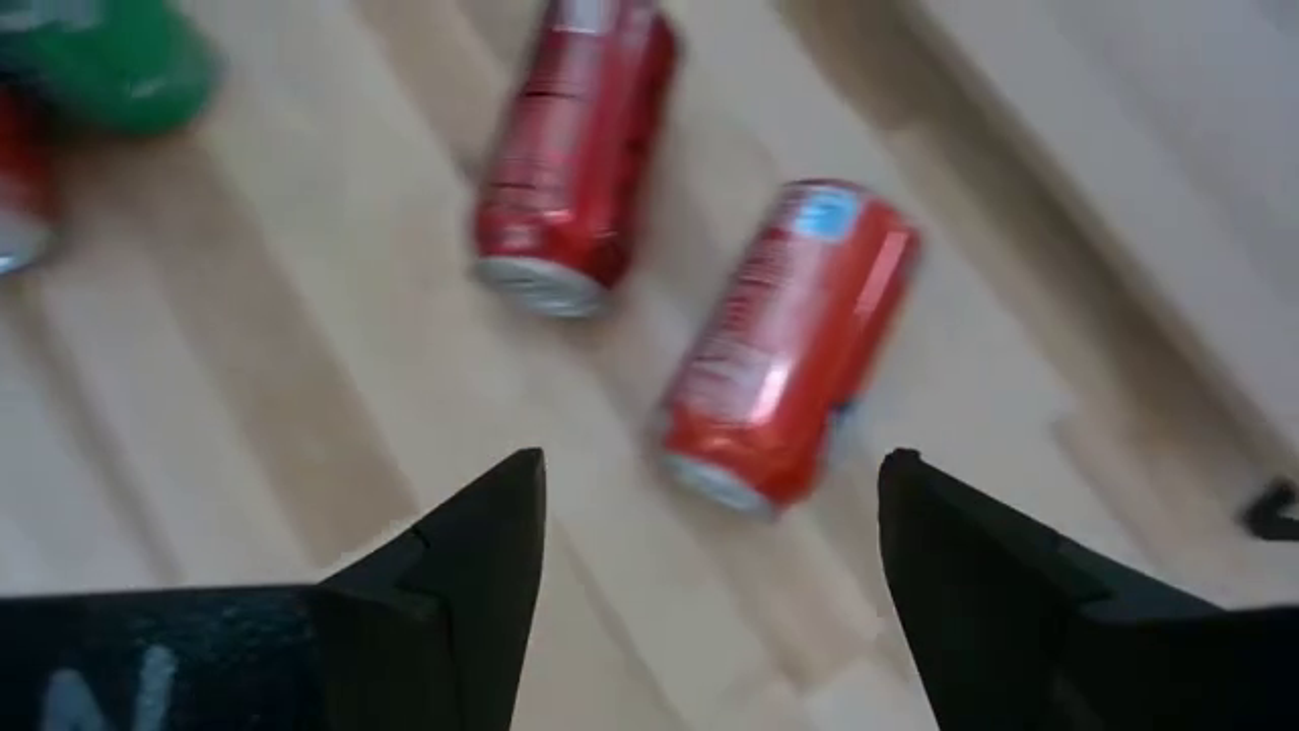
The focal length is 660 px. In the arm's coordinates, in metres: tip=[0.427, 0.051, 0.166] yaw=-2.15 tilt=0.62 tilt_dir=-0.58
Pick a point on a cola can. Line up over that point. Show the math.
Cola can: pixel (29, 204)
Spot straight below the gripper: (683, 517)
Offset right in the picture ≈ -0.252 m
Offset up in the picture ≈ 0.115 m
Picture right, in the arm's axes = (cos(yaw), sin(yaw)) = (cos(-2.15), sin(-2.15)) = (-0.547, -0.837)
Picture up, in the arm's axes = (-sin(yaw), cos(yaw)) = (0.837, -0.547)
Move = offset right · picture right + offset up · picture up = -0.252 · (-0.547, -0.837) + 0.115 · (0.837, -0.547) = (0.234, 0.148) m
New position = tip + move = (0.427, 0.051) + (0.234, 0.148) = (0.661, 0.199) m
Distance to move = √(0.234² + 0.148²) = 0.277 m
Already lined up (within 0.02 m)? 0.277 ≥ 0.02, so no
